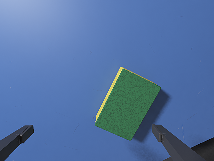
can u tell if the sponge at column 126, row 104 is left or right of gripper Right.
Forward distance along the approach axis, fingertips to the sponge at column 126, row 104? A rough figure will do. 9 centimeters along the approach axis.
